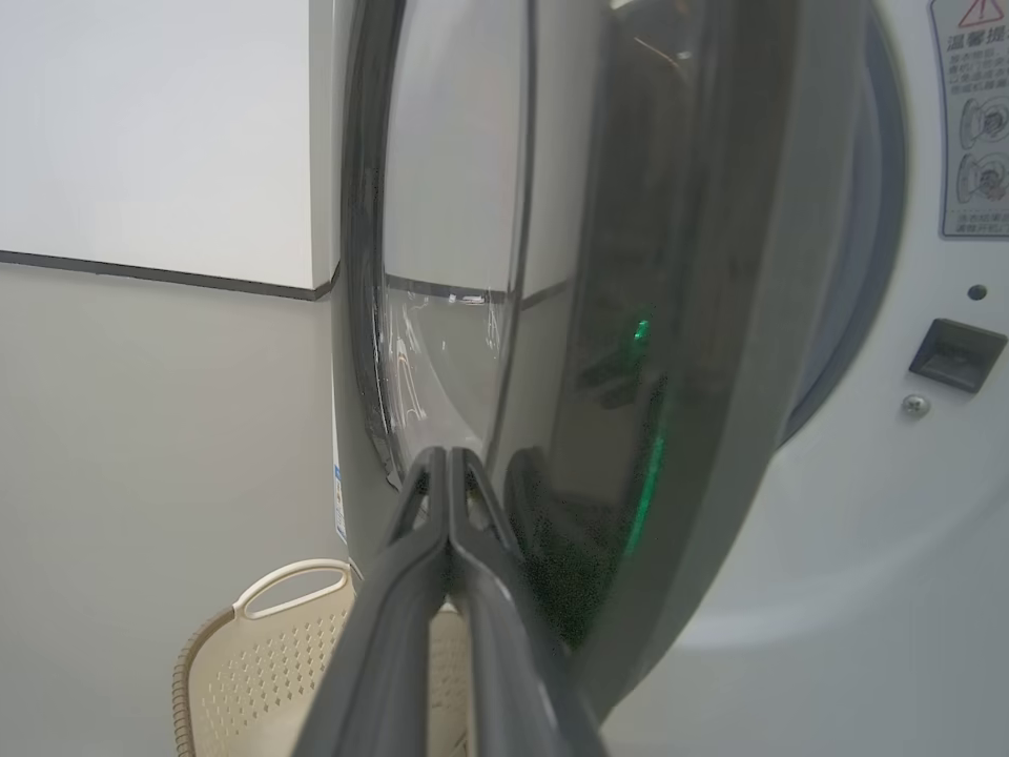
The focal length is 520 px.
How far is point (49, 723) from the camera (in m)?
0.427
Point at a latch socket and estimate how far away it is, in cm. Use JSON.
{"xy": [955, 355], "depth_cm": 15.2}
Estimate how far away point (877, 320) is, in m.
0.168
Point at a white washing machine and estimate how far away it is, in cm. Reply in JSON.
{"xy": [915, 526], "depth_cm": 16.5}
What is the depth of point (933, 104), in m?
0.145
